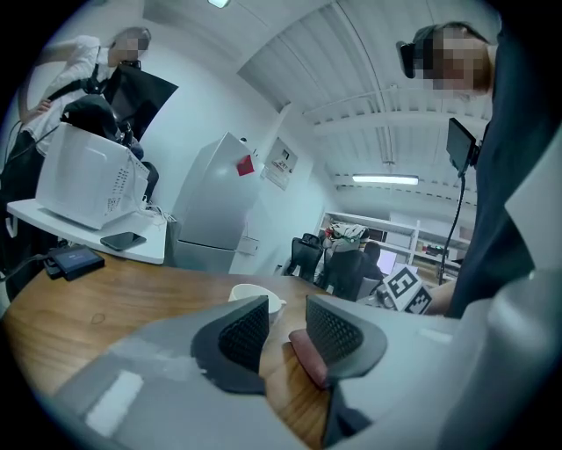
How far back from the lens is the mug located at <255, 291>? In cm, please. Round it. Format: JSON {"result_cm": 24}
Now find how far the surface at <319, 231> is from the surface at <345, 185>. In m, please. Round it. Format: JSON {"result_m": 1.40}
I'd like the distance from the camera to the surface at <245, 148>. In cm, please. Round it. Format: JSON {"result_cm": 97}
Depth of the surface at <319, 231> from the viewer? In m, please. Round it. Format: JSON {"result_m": 2.84}
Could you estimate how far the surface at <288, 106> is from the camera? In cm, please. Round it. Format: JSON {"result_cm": 160}
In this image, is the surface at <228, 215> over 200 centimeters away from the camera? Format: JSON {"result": false}
